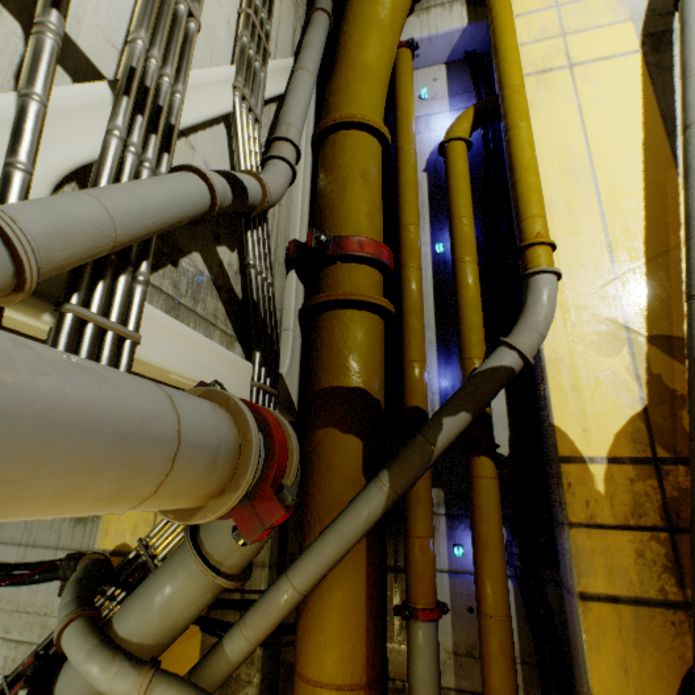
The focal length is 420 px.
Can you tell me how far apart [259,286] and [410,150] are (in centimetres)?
265

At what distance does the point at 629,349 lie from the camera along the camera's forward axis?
139 inches

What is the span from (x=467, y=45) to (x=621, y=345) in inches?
168

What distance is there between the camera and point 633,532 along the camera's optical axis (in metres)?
3.18

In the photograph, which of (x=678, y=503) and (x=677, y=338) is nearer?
(x=678, y=503)

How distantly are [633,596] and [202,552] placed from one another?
3.08 meters

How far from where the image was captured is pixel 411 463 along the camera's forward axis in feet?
10.8

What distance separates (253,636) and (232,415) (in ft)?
7.15

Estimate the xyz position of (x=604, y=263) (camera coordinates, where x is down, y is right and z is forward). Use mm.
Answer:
(-748, 2267, 3790)

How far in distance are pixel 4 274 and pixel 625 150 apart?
194 inches

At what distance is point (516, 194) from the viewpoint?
150 inches

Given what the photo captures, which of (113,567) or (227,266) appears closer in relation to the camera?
(227,266)

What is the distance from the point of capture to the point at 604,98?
4.28 meters

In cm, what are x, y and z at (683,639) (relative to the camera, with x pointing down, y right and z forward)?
(192, 222, 295)

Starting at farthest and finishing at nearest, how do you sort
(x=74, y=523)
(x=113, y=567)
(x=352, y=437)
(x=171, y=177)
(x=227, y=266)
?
(x=74, y=523) → (x=113, y=567) → (x=352, y=437) → (x=227, y=266) → (x=171, y=177)

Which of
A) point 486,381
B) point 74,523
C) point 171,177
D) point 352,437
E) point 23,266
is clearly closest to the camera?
point 23,266

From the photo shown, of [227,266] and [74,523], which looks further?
[74,523]

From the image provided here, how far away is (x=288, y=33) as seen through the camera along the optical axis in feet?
15.5

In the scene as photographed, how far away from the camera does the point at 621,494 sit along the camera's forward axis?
3.26 m

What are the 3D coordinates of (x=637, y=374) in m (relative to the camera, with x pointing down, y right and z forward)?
(0.21, 2.31, 3.47)

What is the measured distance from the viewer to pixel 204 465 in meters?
1.73

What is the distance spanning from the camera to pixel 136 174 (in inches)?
79.5

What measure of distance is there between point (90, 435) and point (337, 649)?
9.49 ft
